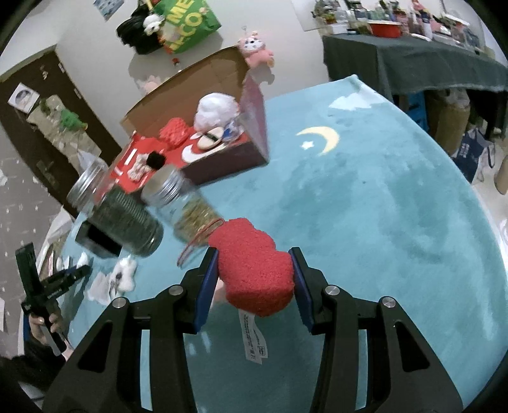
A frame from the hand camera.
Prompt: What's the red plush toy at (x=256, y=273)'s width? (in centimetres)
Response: Approximately 4.1 centimetres

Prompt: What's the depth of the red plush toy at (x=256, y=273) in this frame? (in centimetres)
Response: Approximately 9.6 centimetres

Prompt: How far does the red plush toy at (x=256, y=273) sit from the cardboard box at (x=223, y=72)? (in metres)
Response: Approximately 0.409 metres

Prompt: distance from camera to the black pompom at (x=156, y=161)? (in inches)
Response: Approximately 13.7 inches

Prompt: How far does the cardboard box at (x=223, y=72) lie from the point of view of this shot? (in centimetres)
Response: Approximately 34.9 centimetres

